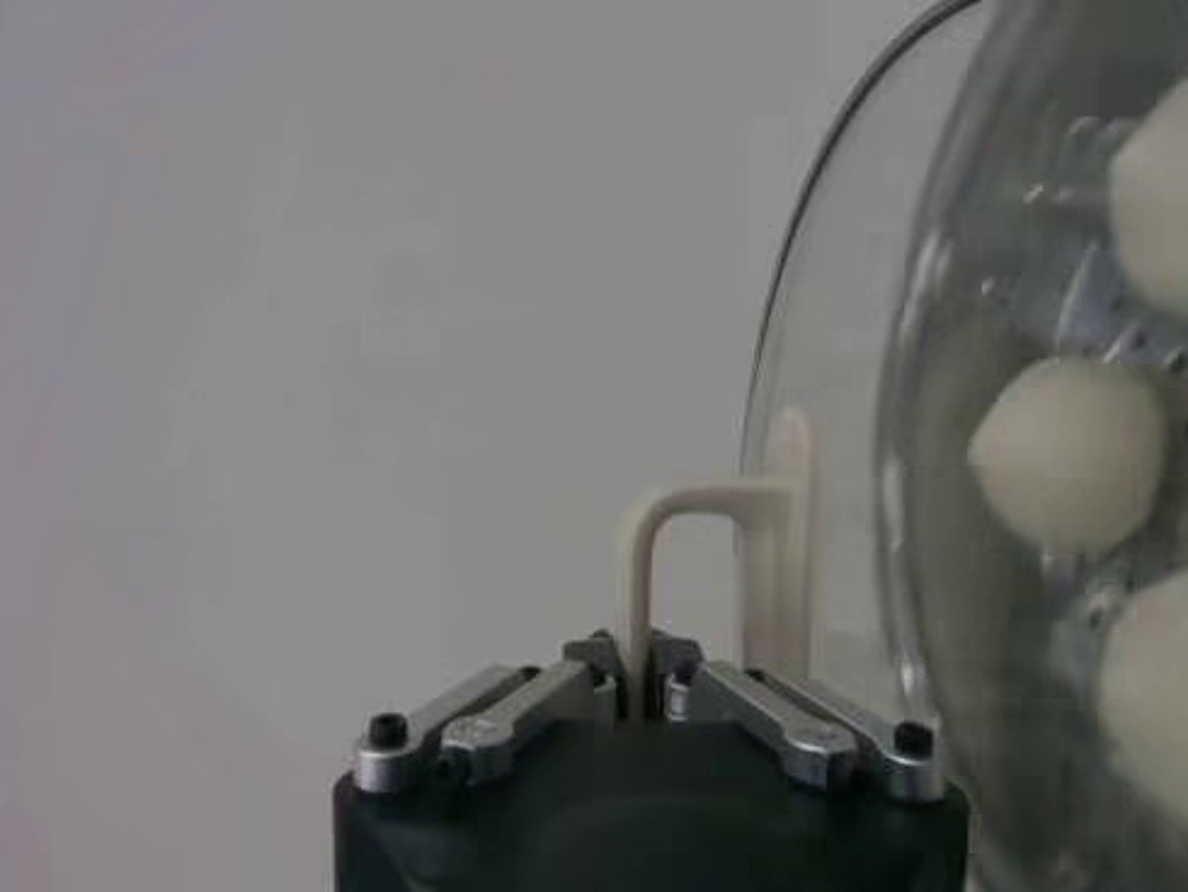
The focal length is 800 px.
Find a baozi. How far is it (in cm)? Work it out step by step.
Pixel: (1067, 447)
Edge pixels: (1018, 533), (1132, 373)
Size in the image = √((1132 - 1018)² + (533 - 373)²) = 196 px
Actual size ≈ 6.7 cm
Distance from the camera = focal length · actual size / size in the image = 800 · 6.7 / 196 = 27.3 cm
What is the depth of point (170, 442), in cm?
51.9
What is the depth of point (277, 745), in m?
0.516
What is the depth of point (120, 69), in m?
0.518
